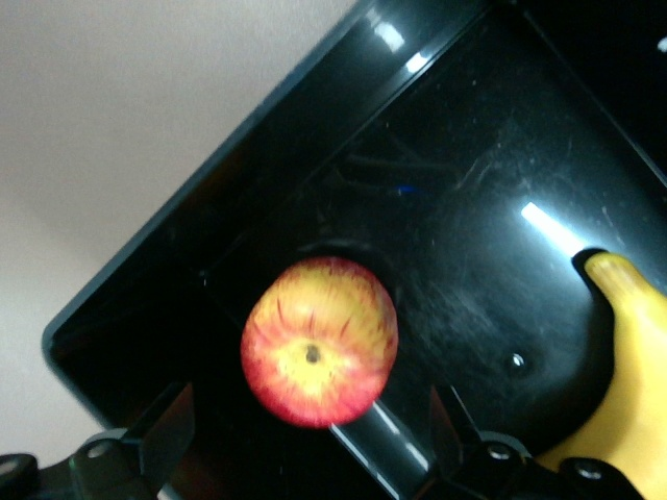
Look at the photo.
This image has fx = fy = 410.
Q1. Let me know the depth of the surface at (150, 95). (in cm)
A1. 22.8

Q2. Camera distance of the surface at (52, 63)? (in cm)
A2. 23.4

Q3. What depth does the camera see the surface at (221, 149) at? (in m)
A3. 0.117

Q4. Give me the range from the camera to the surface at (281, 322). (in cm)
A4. 16.0

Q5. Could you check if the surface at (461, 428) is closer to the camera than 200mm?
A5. yes

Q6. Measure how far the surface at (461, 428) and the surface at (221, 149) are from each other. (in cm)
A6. 10.8

